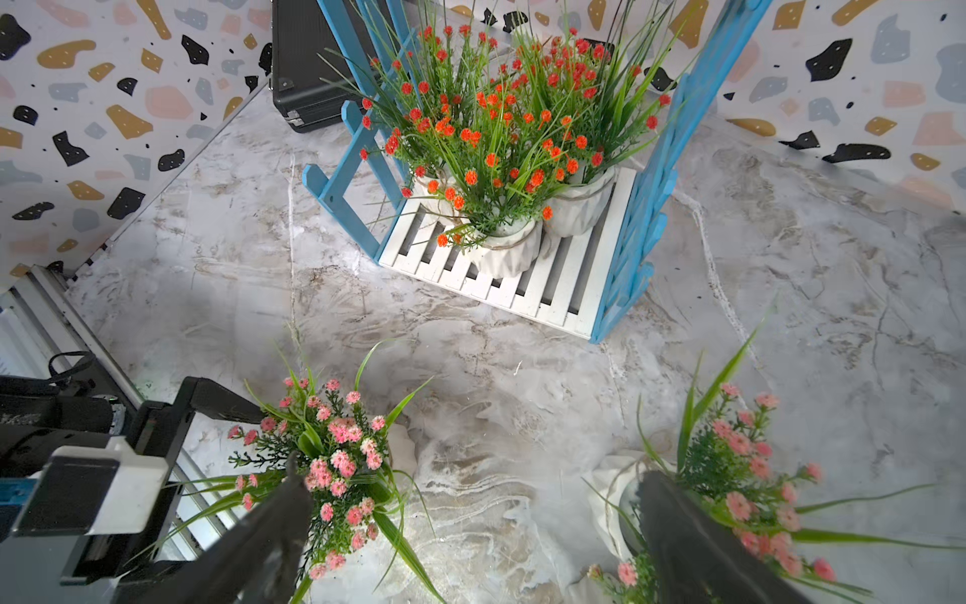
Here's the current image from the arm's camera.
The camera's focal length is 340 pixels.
In reality, the pot at x=501, y=256 is 0.079 m wide.
The pot at x=501, y=256 and the pink plant at x=739, y=508 sit about 0.256 m from each other.
